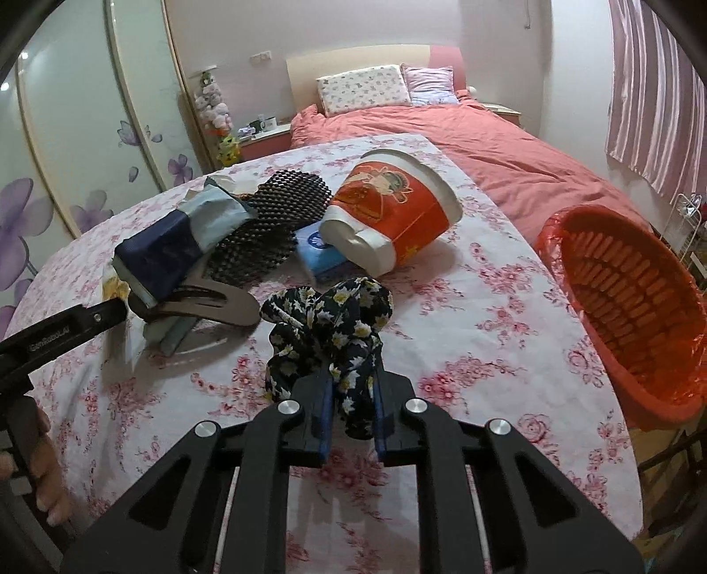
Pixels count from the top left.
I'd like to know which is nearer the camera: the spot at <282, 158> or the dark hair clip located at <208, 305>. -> dark hair clip located at <208, 305>
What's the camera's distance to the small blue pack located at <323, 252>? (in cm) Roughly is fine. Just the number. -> 18
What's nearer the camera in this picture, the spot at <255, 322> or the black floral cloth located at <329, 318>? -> black floral cloth located at <329, 318>
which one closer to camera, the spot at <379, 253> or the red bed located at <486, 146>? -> spot at <379, 253>
